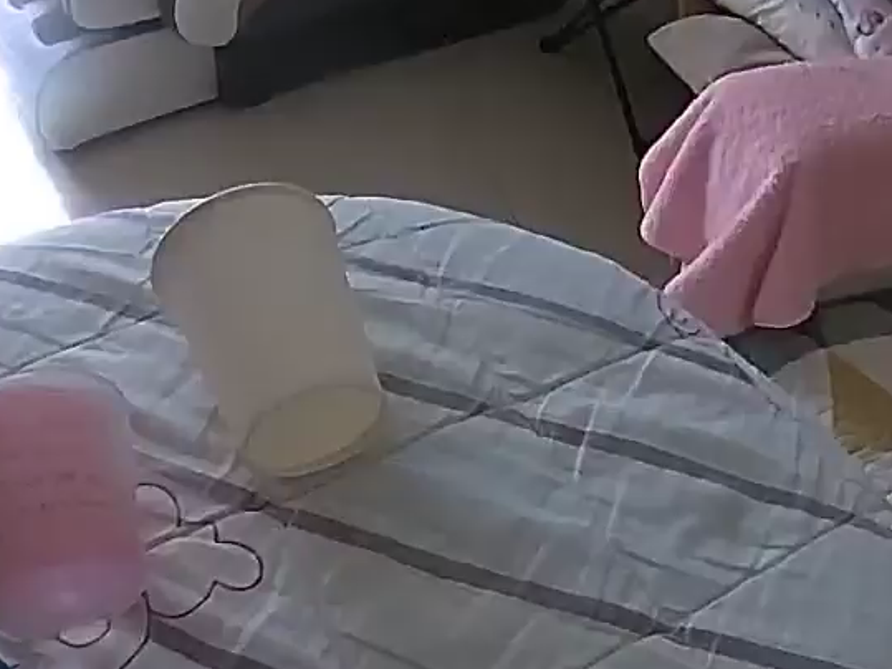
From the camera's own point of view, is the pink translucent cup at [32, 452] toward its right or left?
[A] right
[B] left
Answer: [B]
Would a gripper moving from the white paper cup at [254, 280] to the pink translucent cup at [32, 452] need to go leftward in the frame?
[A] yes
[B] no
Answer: [A]
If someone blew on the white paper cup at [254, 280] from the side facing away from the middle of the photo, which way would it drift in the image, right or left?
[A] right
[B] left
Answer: [A]
